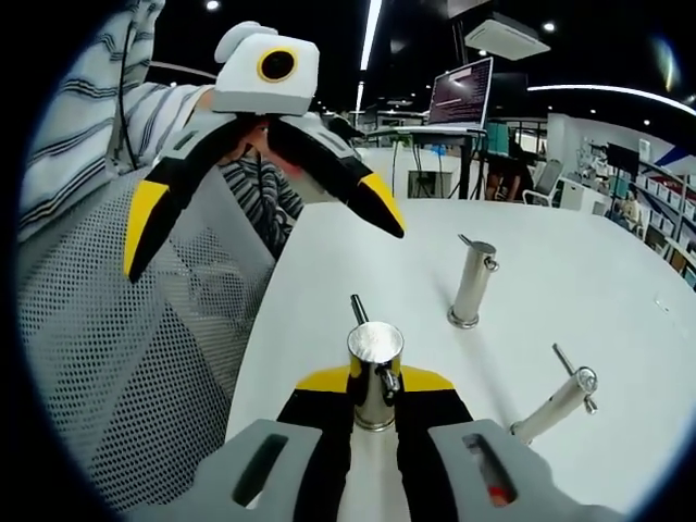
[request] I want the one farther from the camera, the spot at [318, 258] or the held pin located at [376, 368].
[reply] the spot at [318, 258]
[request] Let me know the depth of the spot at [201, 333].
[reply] 0.144 metres
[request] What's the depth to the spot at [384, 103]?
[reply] 4.455 metres
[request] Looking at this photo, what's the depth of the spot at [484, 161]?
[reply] 1.496 metres
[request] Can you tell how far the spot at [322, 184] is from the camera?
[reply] 0.162 metres
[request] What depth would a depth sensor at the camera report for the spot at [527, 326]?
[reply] 0.153 metres
